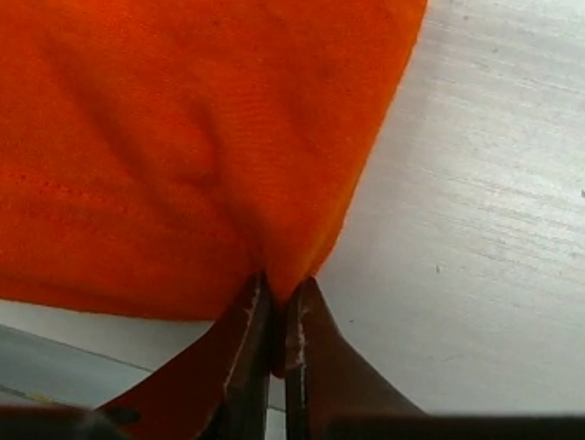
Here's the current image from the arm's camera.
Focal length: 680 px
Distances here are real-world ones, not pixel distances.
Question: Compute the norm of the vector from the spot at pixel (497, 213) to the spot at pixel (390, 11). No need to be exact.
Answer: Somewhere around 2 inches.

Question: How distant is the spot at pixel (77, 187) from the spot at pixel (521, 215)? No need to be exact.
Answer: It's about 4 inches.

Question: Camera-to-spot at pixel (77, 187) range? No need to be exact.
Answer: 6 inches, roughly.

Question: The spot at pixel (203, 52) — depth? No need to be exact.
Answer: The camera is 5 inches from the spot at pixel (203, 52).

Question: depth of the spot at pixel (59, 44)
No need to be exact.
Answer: Its depth is about 5 inches.

